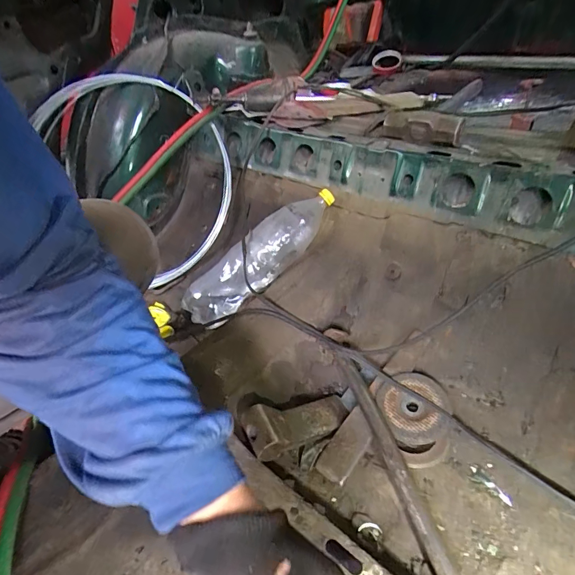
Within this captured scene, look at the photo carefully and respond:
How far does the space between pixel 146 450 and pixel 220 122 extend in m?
0.83

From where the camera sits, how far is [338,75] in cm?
134.3

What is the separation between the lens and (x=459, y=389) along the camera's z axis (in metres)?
0.55

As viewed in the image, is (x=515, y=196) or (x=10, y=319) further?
(x=515, y=196)

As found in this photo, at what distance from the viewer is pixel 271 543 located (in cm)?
24.2

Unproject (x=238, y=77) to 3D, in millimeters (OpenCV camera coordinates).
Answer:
(-131, -556, 1023)

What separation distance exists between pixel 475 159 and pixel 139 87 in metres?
0.75

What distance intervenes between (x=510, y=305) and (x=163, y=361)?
48.6 centimetres

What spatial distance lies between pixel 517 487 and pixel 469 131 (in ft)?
1.75

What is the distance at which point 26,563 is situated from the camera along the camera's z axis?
15.01 inches

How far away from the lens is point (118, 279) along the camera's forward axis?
31.2cm

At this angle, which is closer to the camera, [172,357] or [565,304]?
[172,357]

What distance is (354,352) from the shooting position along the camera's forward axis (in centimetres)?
56.7

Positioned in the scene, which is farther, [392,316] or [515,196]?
[392,316]

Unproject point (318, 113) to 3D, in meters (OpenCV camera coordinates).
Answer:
(0.065, -0.359, 0.799)

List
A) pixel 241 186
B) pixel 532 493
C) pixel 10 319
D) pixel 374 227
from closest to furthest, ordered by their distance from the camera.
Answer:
pixel 10 319 → pixel 532 493 → pixel 374 227 → pixel 241 186

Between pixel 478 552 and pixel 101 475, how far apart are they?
39.7 centimetres

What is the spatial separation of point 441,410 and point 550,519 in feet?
0.51

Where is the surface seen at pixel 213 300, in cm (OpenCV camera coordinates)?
(-13.7, 2.4, 71.6)

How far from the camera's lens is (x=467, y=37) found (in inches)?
38.35

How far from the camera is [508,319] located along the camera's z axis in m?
0.55

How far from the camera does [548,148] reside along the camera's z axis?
57.9 centimetres

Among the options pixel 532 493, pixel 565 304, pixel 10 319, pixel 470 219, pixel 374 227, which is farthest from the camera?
pixel 374 227
